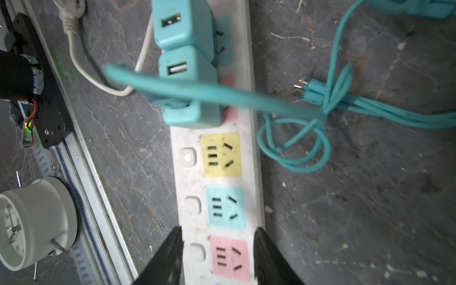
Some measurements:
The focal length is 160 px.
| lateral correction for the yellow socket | 0.4 cm to the right |
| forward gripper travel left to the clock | 8.0 cm |
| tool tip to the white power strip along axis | 3.9 cm |
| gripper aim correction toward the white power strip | 2.5 cm to the right / 0.8 cm up |
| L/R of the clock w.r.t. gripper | Left |
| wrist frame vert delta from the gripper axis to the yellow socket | 1.9 cm up |
